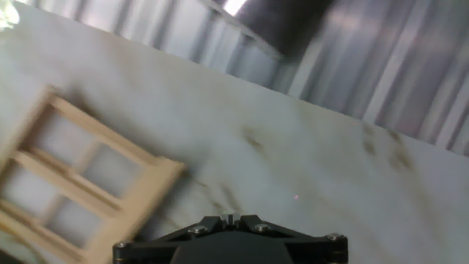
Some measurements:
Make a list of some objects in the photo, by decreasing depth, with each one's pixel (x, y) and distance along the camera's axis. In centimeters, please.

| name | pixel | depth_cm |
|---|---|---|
| wooden window frame | [123, 218] | 32.4 |
| dark metal object | [279, 23] | 31.2 |

